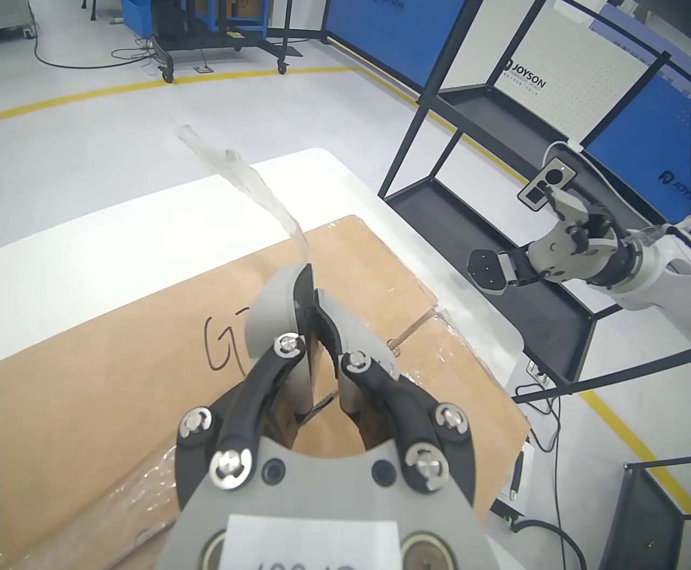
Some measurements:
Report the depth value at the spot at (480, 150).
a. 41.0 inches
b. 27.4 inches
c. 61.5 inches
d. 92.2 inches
d.
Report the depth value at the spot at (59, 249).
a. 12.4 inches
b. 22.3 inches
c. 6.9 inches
a.
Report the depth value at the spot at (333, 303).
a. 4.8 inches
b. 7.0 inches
a.
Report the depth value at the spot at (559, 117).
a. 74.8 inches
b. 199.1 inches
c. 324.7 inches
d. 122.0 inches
a.
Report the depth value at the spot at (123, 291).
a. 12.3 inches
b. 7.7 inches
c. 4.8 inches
a.
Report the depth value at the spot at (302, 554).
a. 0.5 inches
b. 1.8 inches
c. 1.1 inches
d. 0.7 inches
b.
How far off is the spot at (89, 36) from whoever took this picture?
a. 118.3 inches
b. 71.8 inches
b.
